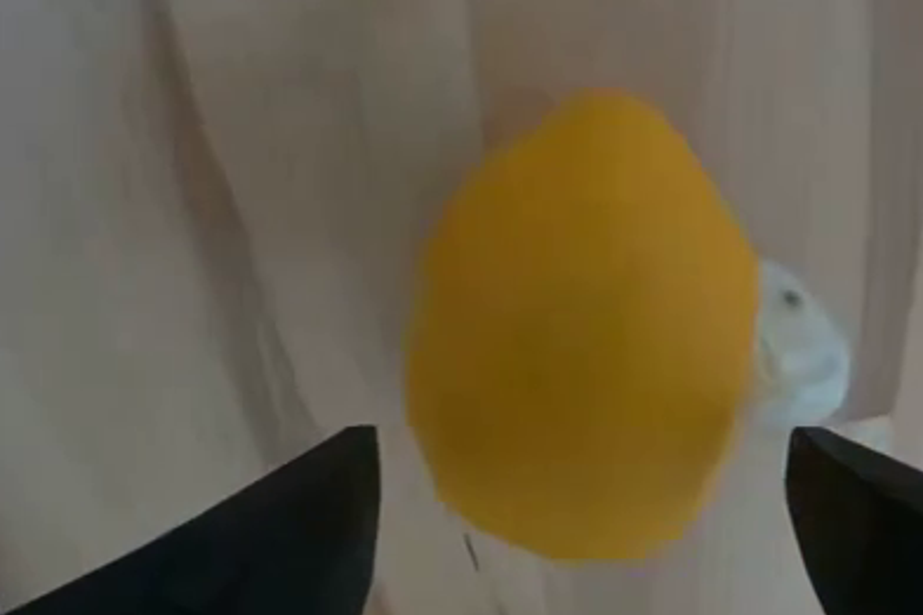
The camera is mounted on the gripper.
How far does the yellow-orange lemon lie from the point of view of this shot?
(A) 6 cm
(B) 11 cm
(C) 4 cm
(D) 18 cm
B
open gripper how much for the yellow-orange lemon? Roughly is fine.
6 cm
